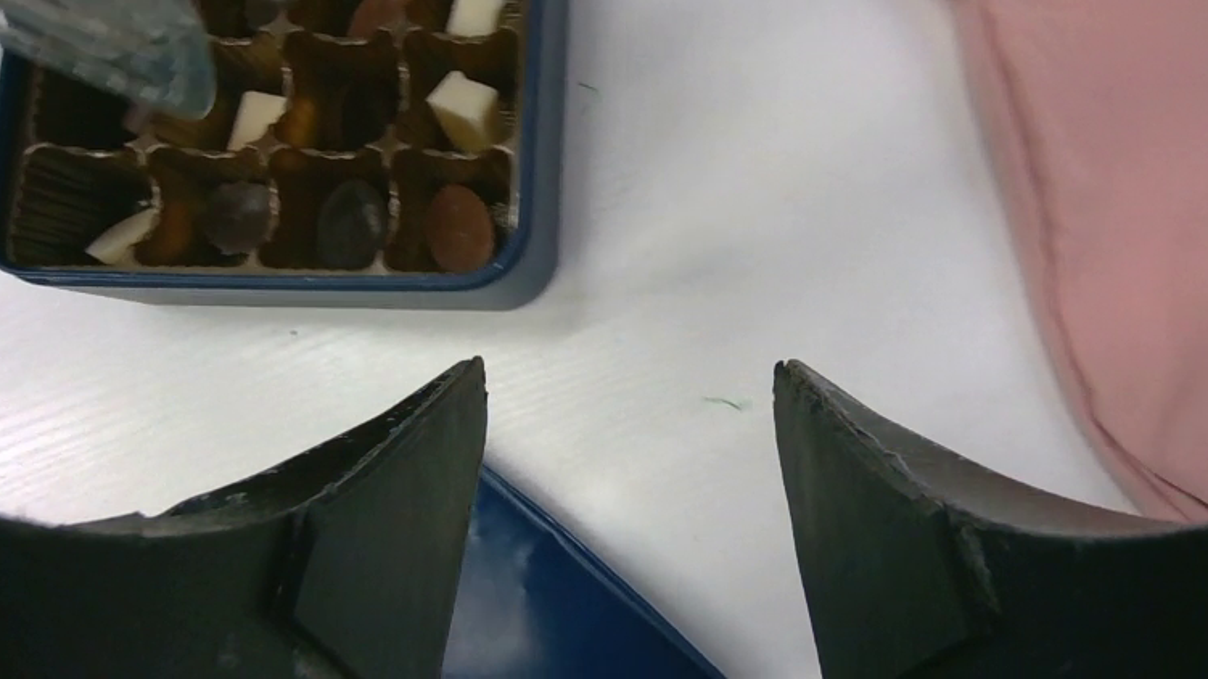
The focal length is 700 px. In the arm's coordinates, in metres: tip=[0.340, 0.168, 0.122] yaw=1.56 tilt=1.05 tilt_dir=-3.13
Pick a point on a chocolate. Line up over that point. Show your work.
Chocolate: pixel (460, 232)
Spot straight below the gripper: (640, 390)
Error right in the image ~ -0.065 m
Error up in the image ~ 0.056 m
Image right, in the arm's axes = (cos(yaw), sin(yaw)) = (cos(1.56), sin(1.56)) = (0.011, 1.000)
Image up, in the arm's axes = (-sin(yaw), cos(yaw)) = (-1.000, 0.011)
Move = error right * image right + error up * image up = -0.065 * (0.011, 1.000) + 0.056 * (-1.000, 0.011) = (-0.057, -0.064) m
New position = tip + move = (0.340, 0.168) + (-0.057, -0.064) = (0.283, 0.104) m
Distance to move = sqrt((-0.057)**2 + (-0.064)**2) = 0.086 m
Lined up before the move (within 0.02 m)? 0.086 >= 0.02, so no
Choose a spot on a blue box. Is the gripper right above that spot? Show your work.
Blue box: pixel (512, 277)
Spot straight below the gripper: (640, 390)
Error right in the image ~ -0.040 m
Error up in the image ~ 0.035 m
Image right, in the arm's axes = (cos(yaw), sin(yaw)) = (cos(1.56), sin(1.56)) = (0.011, 1.000)
Image up, in the arm's axes = (-sin(yaw), cos(yaw)) = (-1.000, 0.011)
Move = error right * image right + error up * image up = -0.040 * (0.011, 1.000) + 0.035 * (-1.000, 0.011) = (-0.035, -0.040) m
New position = tip + move = (0.340, 0.168) + (-0.035, -0.040) = (0.305, 0.128) m
Distance to move = sqrt((-0.035)**2 + (-0.040)**2) = 0.053 m
Lined up (within 0.02 m)? 0.053 >= 0.02, so no
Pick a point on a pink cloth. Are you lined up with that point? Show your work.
Pink cloth: pixel (1142, 7)
Spot straight below the gripper: (640, 390)
Error right in the image ~ 0.185 m
Error up in the image ~ 0.140 m
Image right, in the arm's axes = (cos(yaw), sin(yaw)) = (cos(1.56), sin(1.56)) = (0.011, 1.000)
Image up, in the arm's axes = (-sin(yaw), cos(yaw)) = (-1.000, 0.011)
Move = error right * image right + error up * image up = 0.185 * (0.011, 1.000) + 0.140 * (-1.000, 0.011) = (-0.138, 0.187) m
New position = tip + move = (0.340, 0.168) + (-0.138, 0.187) = (0.202, 0.355) m
Distance to move = sqrt((-0.138)**2 + 0.187**2) = 0.232 m
Lined up (within 0.02 m)? 0.232 >= 0.02, so no
